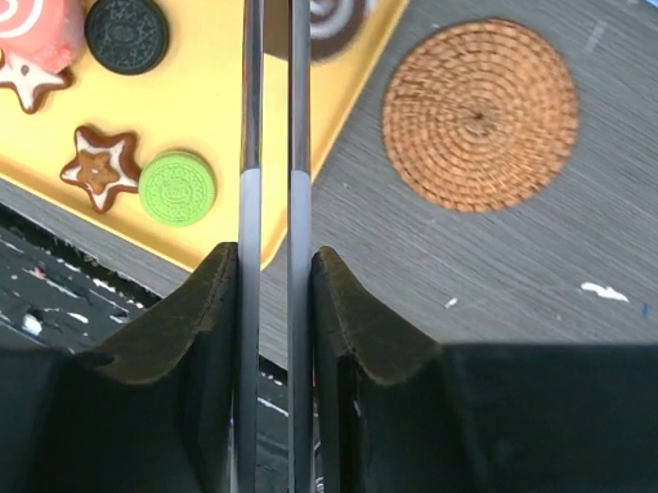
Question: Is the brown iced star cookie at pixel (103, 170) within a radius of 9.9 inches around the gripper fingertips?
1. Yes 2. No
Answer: 1.

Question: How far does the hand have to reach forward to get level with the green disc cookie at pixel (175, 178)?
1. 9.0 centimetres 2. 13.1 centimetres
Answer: 2.

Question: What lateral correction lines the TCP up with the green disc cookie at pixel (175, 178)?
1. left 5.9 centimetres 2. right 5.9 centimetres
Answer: 1.

